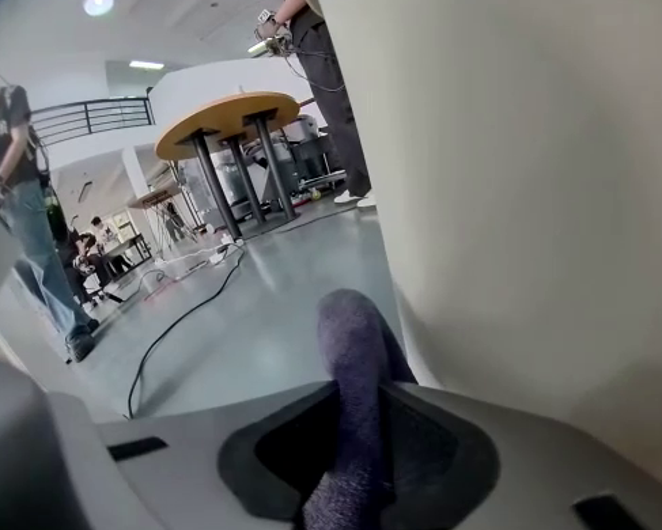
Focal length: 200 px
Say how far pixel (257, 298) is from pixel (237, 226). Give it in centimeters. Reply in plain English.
Pixel (257, 298) and pixel (237, 226) sit about 101 centimeters from each other.

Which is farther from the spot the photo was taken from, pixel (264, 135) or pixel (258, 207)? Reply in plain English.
Depth comparison of pixel (264, 135) and pixel (258, 207): the farther is pixel (258, 207).

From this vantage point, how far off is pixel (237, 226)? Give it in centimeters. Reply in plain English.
Along the camera's viewing axis, pixel (237, 226) is 135 centimeters out.

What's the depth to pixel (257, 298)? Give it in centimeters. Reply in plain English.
In camera coordinates, pixel (257, 298) has a depth of 51 centimeters.

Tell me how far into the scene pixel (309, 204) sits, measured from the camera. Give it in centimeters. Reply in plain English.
The estimated depth of pixel (309, 204) from the camera is 186 centimeters.

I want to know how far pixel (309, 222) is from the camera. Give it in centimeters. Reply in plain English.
Pixel (309, 222) is at a depth of 114 centimeters.

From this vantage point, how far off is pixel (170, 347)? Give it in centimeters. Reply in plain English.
In this image, the depth of pixel (170, 347) is roughly 42 centimeters.

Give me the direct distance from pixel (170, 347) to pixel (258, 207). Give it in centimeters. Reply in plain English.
The distance of pixel (170, 347) from pixel (258, 207) is about 145 centimeters.

